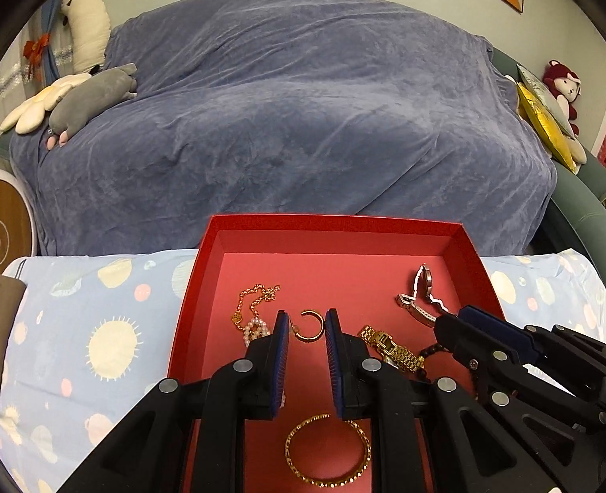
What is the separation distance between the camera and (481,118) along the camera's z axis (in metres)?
0.662

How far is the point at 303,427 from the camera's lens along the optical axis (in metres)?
0.137

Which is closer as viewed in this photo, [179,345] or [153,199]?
[179,345]

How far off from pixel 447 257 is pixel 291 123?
0.469 metres

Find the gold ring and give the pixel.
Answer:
(310, 325)

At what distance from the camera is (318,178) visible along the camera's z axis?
23.73 inches

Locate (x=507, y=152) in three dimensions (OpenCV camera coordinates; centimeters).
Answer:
(69.5, -33.4, 57.7)

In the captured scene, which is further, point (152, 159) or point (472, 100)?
point (472, 100)

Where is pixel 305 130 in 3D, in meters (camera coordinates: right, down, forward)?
(0.005, -0.278, 0.544)

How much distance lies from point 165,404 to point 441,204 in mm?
764

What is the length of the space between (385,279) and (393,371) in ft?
0.518

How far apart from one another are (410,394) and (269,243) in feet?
0.609

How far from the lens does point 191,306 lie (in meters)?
0.157

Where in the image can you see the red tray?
(465, 262)

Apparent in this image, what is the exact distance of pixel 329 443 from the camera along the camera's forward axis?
0.421 feet

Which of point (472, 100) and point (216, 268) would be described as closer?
point (216, 268)

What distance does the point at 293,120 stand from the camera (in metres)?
0.537

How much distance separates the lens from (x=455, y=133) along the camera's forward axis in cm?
57.1

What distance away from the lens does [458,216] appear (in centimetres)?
66.2
